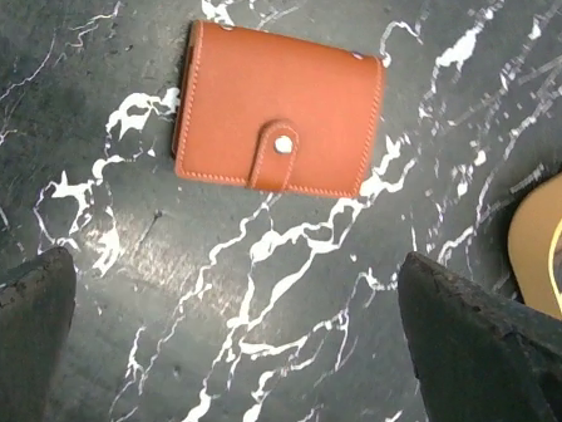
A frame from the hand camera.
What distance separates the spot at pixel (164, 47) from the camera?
27.2 cm.
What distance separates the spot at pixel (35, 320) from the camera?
11.7 cm.
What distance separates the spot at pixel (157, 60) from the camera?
27.3 cm.
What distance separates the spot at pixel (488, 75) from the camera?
33.4 cm.
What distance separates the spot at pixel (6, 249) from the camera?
27.3 cm.
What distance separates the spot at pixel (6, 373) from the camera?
10.3 cm.
